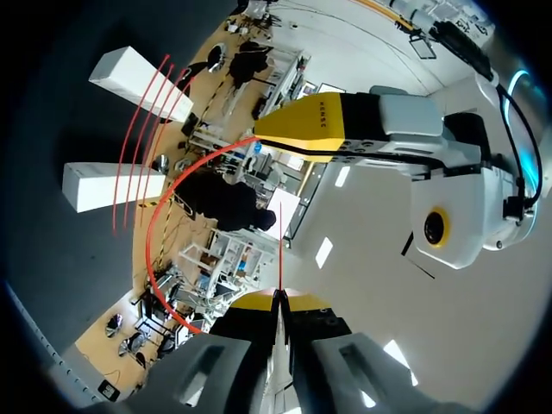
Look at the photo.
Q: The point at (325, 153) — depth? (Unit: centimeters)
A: Roughly 10.5 centimeters
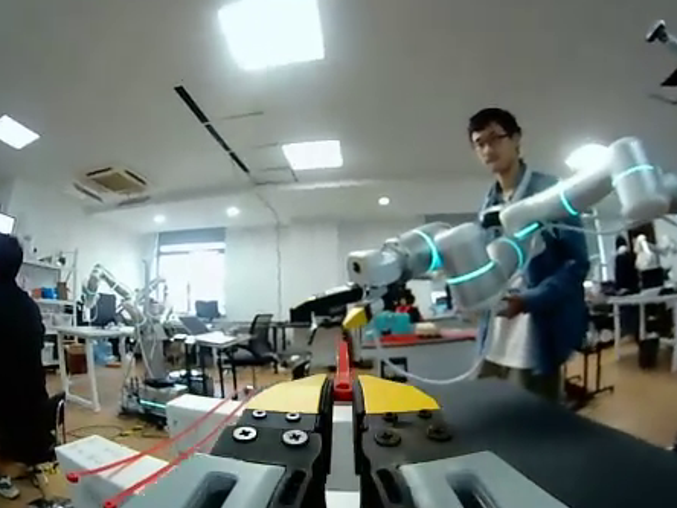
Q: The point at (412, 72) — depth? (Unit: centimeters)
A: Roughly 216.2 centimeters
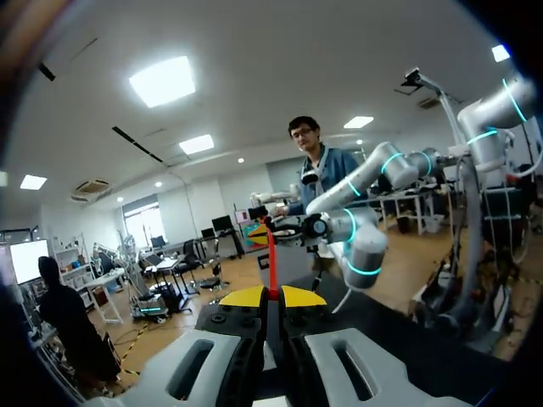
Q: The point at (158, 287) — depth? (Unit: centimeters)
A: Roughly 203.6 centimeters
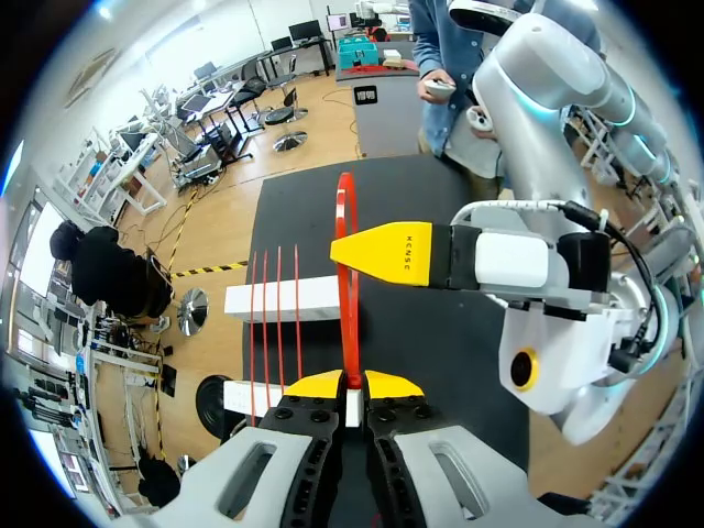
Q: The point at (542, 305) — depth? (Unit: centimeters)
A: Roughly 10.3 centimeters
